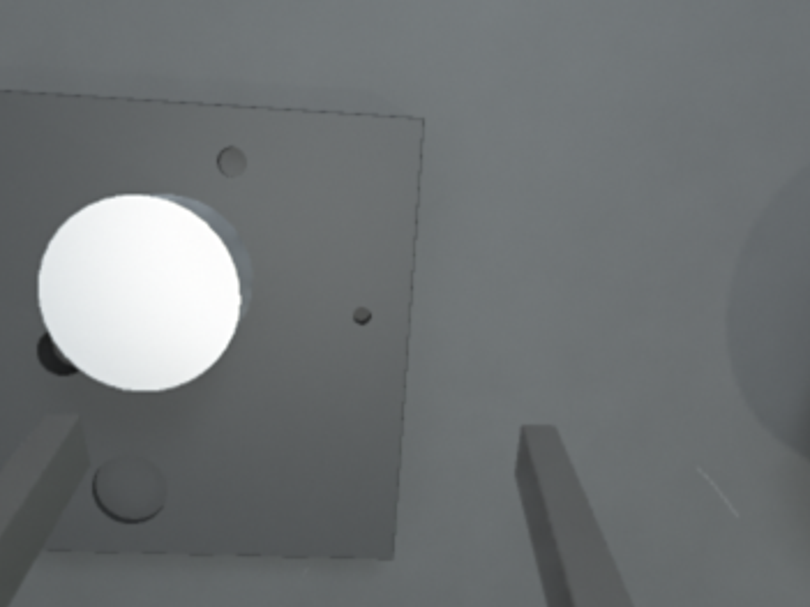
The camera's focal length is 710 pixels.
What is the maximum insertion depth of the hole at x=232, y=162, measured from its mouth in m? 0.005 m
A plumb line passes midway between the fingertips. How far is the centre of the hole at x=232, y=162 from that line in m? 0.061 m
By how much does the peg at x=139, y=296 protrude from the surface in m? 0.037 m
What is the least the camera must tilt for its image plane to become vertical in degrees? 79 deg
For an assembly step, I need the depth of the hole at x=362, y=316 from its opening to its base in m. 0.008 m
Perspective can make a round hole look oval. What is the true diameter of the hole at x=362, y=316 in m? 0.006 m
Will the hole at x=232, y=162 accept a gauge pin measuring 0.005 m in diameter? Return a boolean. true
